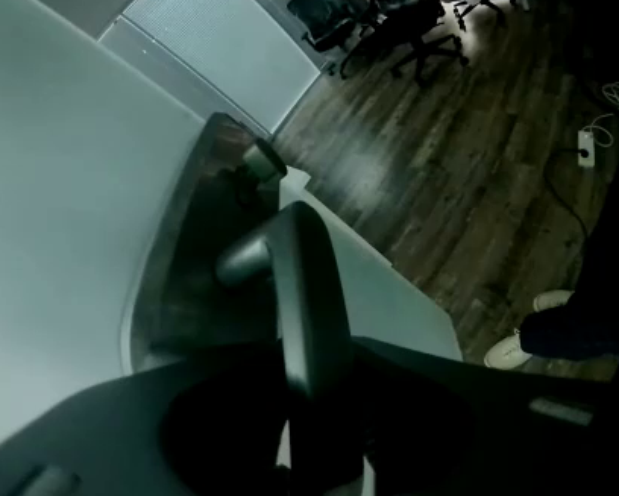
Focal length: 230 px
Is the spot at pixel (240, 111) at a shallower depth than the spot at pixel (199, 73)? Nope.
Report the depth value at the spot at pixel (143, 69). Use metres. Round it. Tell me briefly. In this image, the depth of the spot at pixel (143, 69) is roughly 1.6 m.
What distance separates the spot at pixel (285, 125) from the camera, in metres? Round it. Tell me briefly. The spot at pixel (285, 125) has a depth from the camera of 2.6 m.
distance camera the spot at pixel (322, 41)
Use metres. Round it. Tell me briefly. The z-distance from the camera to the spot at pixel (322, 41) is 1.9 m.
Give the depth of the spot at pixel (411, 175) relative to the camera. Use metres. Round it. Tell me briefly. Looking through the camera, the spot at pixel (411, 175) is about 1.1 m away.
